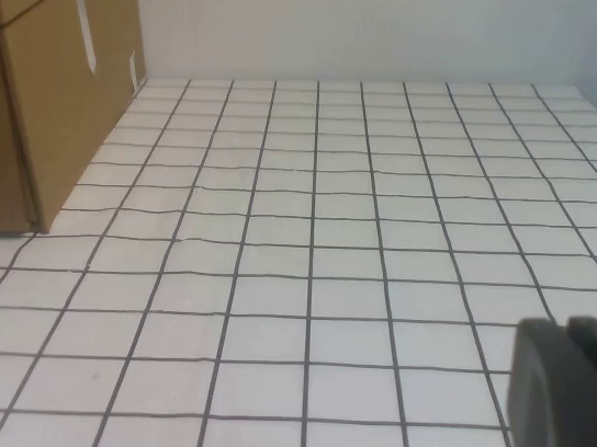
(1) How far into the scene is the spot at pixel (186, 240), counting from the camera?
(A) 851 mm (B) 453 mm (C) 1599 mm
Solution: B
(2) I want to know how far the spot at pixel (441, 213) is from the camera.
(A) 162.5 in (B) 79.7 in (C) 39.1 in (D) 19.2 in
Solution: D
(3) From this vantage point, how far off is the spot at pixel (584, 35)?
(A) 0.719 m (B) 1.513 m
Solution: A
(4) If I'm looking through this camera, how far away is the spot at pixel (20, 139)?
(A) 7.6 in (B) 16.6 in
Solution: B
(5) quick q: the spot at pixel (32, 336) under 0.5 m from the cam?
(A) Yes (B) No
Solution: A
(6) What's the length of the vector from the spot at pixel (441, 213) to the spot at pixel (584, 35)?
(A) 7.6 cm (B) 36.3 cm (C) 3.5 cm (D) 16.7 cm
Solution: B
